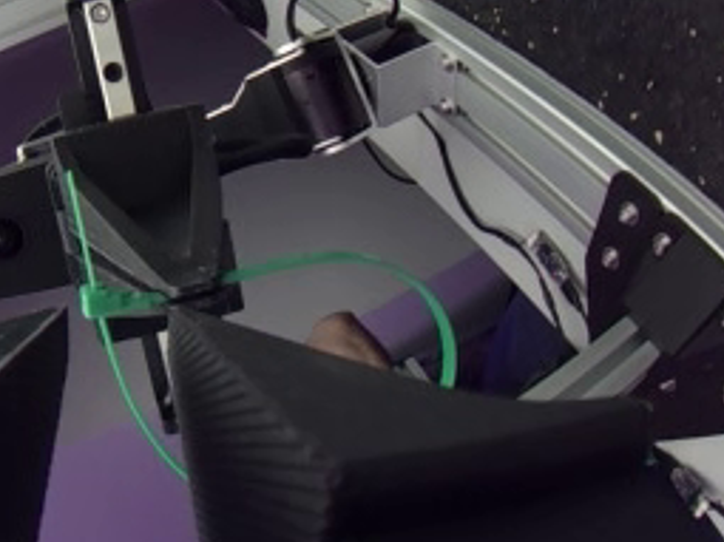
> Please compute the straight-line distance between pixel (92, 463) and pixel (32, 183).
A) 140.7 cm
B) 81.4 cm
A
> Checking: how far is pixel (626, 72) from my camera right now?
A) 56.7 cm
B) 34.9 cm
B
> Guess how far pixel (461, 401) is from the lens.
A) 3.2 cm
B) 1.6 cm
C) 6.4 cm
C
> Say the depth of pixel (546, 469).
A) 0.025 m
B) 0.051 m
B
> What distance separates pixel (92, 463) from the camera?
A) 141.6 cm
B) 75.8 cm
A
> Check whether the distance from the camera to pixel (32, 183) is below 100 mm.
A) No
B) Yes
A
